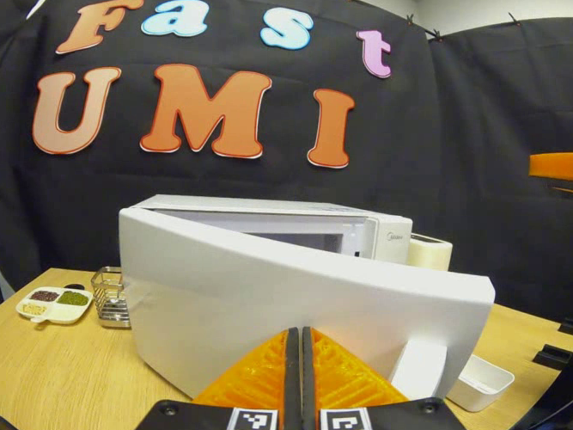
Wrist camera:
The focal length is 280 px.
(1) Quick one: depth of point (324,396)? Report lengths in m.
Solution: 0.084
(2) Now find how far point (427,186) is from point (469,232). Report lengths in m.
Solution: 0.295
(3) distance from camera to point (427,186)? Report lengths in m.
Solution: 1.076
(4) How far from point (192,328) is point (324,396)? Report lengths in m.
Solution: 0.173
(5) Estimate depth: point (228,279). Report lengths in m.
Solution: 0.188
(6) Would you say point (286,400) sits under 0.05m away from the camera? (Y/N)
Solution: N
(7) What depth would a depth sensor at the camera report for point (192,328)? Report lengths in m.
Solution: 0.220
